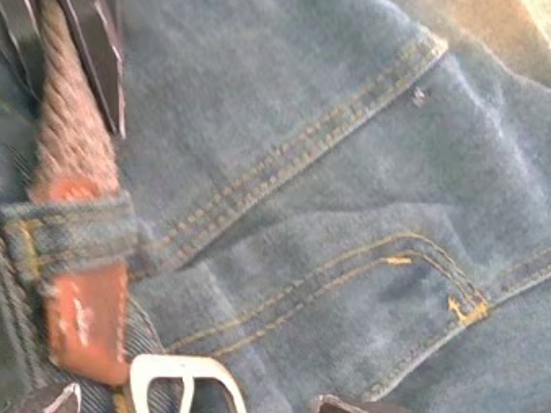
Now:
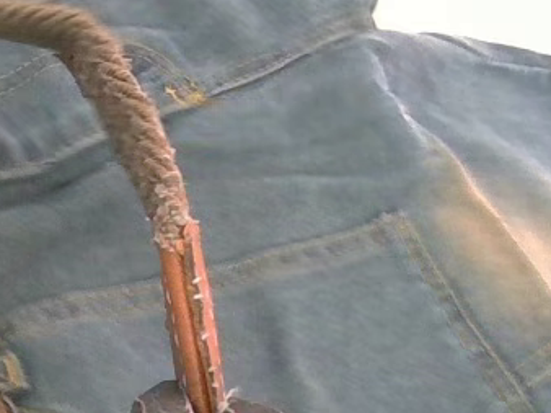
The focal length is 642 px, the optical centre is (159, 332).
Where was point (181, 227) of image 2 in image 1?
moved
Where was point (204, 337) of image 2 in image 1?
moved
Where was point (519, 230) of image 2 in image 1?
out of view
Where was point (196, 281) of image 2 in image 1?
moved
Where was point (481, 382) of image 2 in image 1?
out of view
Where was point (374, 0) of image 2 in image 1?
out of view
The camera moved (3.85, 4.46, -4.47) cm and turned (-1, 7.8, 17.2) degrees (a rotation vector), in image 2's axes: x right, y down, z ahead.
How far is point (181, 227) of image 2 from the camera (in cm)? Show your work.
Same point in image 1: it moved, so can't triangulate
Depth by eye ≈ 9.4 cm
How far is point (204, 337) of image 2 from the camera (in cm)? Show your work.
Same point in image 1: it moved, so can't triangulate
Depth by eye ≈ 9.2 cm
